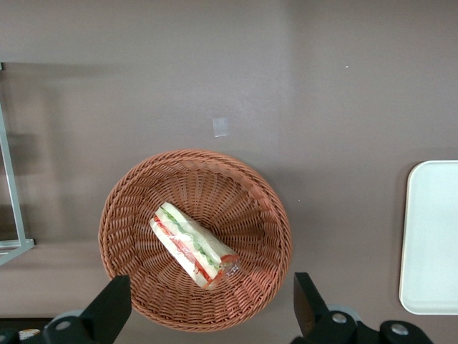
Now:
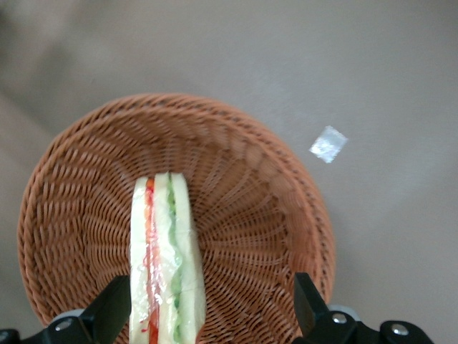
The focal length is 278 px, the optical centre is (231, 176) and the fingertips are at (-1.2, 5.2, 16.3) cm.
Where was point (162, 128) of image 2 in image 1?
[158, 174]
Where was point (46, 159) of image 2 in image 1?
[104, 221]
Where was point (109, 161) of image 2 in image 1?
[136, 207]
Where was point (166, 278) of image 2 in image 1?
[191, 247]
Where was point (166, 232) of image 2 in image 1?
[177, 231]
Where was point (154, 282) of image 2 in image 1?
[187, 252]
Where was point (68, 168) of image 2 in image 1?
[116, 220]
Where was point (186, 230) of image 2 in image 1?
[185, 222]
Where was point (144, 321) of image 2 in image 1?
[195, 269]
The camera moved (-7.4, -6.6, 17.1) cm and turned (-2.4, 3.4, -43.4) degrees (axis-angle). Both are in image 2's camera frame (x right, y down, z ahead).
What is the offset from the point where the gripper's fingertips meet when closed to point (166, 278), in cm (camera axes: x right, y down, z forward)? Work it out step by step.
In image 1: (191, 247)
Lens distortion: small
With the camera's turn undone = (191, 247) rotated by (2.4, -3.4, 43.4) degrees = (142, 184)
Parallax in y = 184 - 278 = -94 px
Pixels from centre = 184 - 176 = 8 px
Depth = (focal length × move down - pixels from centre × move ahead) / parallax = (278 × (-6.6) - 8 × 17.1) / (-94) = (-1834.8 - 136.8) / (-94) = -1971.6 / (-94) = 21.0 cm
Right of the camera = (x - centre x) × depth / focal length = (166 - 231) × 21.0 / 278 = -4.9 cm
Down from the camera = (y - centre y) × depth / focal length = (278 - 176) × 21.0 / 278 = 7.7 cm
Offset = (right, down, depth) - fingertips = (-4.9, 7.7, 21.0) - (-1.2, 5.2, 16.3) = (-3.7, 2.5, 4.7) cm
Between the fingers? no
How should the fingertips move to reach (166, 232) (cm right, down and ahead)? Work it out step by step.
In image 1: (177, 231)
Lens distortion: small
With the camera's turn undone = (177, 231) rotated by (2.4, -3.4, 43.4) degrees = (142, 162)
Parallax in y = 162 - 232 = -70 px
Pixels from centre = 162 - 176 = -14 px
Depth = (focal length × move down - pixels from centre × move ahead) / parallax = (278 × (-6.6) - (-14) × 17.1) / (-70) = (-1834.8 - (-239.4)) / (-70) = -1595.4 / (-70) = 22.8 cm
Right of the camera = (x - centre x) × depth / focal length = (166 - 231) × 22.8 / 278 = -5.3 cm
Down from the camera = (y - centre y) × depth / focal length = (232 - 176) × 22.8 / 278 = 4.6 cm
Offset = (right, down, depth) - fingertips = (-5.3, 4.6, 22.8) - (-1.2, 5.2, 16.3) = (-4.1, -0.6, 6.5) cm
Between the fingers? no
